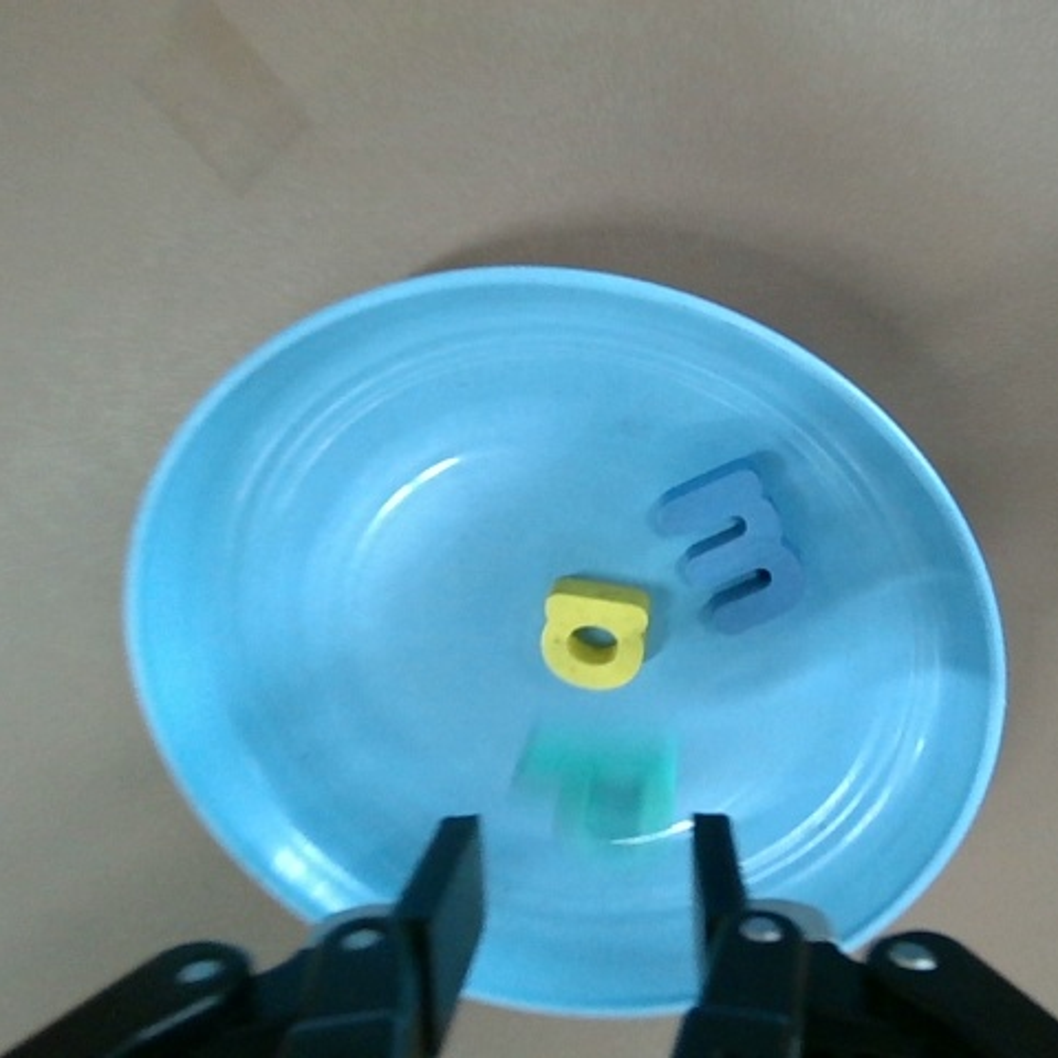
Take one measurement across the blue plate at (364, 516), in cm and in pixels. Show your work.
Actual span: about 19.3 cm
Edge pixels: (168, 450), (967, 823)
Apparent span = sqrt((967 - 168)^2 + (823 - 450)^2) = 882 px
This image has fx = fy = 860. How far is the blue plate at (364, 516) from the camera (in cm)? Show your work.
Depth = focal length * actual span / apparent span = 860 * 19.3 / 882 = 18.8 cm
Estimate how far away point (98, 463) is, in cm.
20.5
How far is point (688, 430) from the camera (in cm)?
18.3
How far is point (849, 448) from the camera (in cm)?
17.3
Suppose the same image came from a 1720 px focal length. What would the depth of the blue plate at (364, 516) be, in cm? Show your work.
Depth = focal length * actual span / apparent span = 1720 * 19.3 / 882 = 37.6 cm
